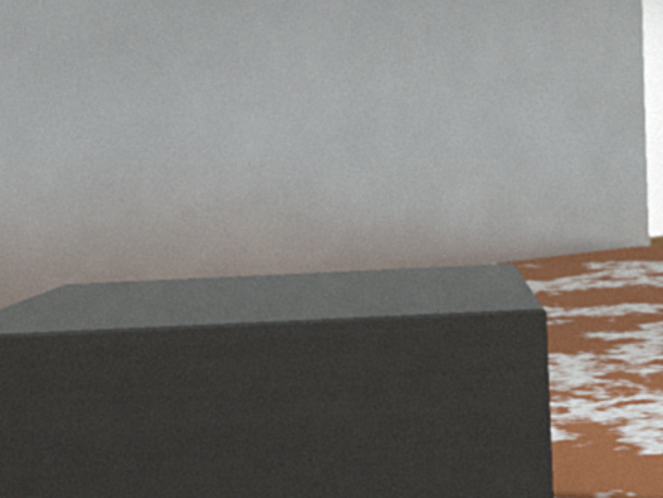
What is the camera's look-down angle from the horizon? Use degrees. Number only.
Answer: 4
